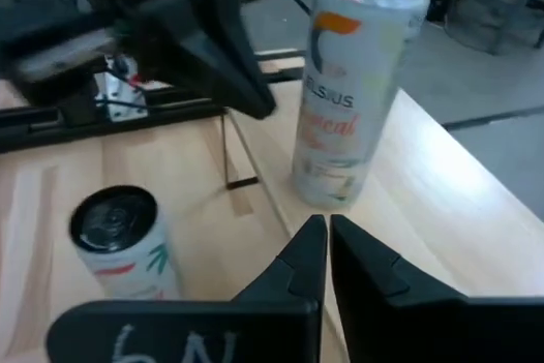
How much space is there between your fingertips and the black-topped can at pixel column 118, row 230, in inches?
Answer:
6.5in
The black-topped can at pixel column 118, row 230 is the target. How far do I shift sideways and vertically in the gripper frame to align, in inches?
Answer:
left 5.0in, down 2.1in
